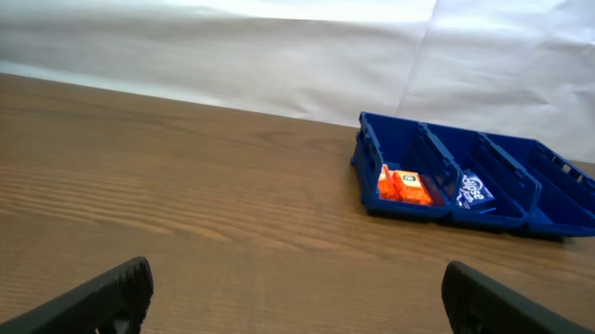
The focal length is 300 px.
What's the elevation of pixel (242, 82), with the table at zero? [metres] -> 0.058 m
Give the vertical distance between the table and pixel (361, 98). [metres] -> 0.065 m
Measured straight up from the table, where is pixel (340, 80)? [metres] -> 0.093 m
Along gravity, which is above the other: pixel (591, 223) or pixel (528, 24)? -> pixel (528, 24)
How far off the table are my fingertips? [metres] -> 0.163 m
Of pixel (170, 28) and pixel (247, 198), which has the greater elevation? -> pixel (170, 28)
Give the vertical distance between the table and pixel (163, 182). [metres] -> 0.000 m
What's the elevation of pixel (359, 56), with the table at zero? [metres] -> 0.140 m
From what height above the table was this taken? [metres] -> 0.245 m
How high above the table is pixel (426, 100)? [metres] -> 0.081 m
